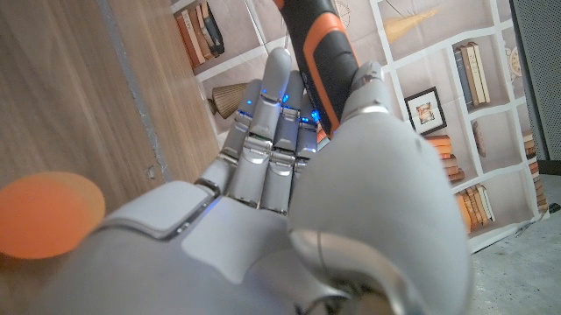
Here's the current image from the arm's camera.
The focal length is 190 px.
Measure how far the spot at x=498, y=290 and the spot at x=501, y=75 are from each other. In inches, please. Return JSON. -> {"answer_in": 23.8}
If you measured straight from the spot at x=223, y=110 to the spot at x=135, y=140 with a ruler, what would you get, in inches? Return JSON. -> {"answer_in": 12.1}
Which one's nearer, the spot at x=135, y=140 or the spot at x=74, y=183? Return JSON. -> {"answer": "spot at x=74, y=183"}
